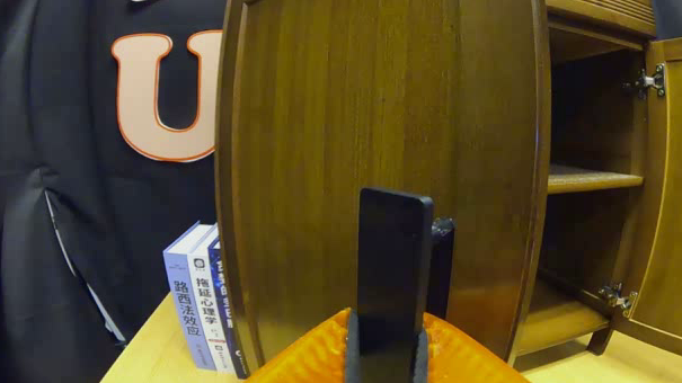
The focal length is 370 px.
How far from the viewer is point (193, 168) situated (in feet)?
2.476

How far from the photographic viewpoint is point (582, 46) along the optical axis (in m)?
0.392

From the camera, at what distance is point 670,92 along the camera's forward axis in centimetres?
30.6

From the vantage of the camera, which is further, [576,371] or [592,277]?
[592,277]

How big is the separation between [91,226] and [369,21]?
0.925 m

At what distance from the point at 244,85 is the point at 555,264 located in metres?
0.682

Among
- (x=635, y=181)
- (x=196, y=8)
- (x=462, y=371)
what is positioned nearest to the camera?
(x=462, y=371)

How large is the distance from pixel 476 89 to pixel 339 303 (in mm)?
172

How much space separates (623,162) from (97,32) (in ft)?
3.608

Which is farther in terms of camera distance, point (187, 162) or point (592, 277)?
point (187, 162)

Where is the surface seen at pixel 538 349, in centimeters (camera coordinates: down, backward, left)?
(29.0, -44.4, -28.5)

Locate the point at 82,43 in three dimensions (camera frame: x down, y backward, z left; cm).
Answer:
(-36.0, -63.1, 64.0)

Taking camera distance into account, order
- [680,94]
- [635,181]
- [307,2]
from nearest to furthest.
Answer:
[307,2] < [680,94] < [635,181]

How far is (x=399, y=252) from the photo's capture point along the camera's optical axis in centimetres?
11.1

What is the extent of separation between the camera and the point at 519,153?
0.123 meters

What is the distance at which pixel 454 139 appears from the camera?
148 mm

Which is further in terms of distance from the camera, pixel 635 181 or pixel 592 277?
pixel 592 277

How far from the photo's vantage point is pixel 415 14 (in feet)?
0.506

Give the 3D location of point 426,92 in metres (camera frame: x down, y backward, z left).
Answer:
(-0.052, -0.157, -0.039)

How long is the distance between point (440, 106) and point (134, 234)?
88.5 cm

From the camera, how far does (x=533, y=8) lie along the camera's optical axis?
10.5cm

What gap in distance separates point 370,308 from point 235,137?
0.239 m

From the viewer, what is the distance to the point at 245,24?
289 millimetres
